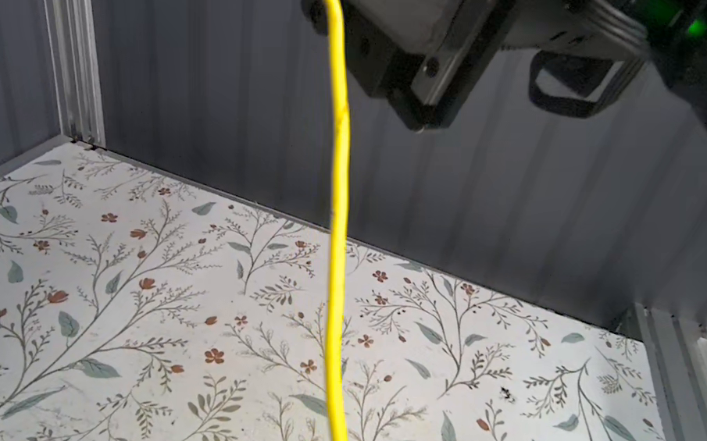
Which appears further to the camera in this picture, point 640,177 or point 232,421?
point 640,177

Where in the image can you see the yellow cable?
(341, 225)

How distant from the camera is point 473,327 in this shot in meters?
0.521

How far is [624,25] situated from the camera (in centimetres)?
17.4

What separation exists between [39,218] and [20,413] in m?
0.229

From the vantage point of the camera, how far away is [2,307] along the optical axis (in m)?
0.431

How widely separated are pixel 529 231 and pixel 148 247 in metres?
0.415

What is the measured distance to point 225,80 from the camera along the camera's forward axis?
0.629 meters

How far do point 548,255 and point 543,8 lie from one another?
48.8 centimetres

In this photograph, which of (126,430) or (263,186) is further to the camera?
(263,186)

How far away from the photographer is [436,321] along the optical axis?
520 mm

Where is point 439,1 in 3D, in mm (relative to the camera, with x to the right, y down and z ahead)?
(21, -51, 135)

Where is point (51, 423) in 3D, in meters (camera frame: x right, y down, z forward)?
(-0.213, 0.134, 0.359)

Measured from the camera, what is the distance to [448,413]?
433 mm

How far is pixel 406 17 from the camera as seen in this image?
13.7 centimetres

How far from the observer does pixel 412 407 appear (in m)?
0.431

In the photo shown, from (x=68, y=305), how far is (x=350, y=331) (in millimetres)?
249
